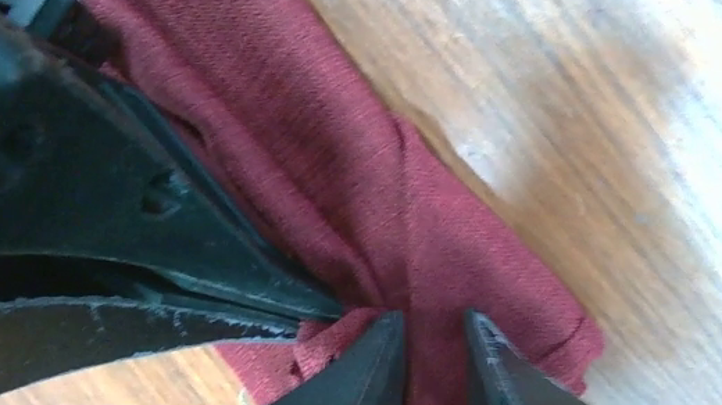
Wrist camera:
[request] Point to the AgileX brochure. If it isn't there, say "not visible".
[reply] not visible
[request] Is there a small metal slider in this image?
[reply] No.
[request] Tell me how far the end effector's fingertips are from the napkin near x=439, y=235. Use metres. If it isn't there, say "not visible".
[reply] 0.024 metres.
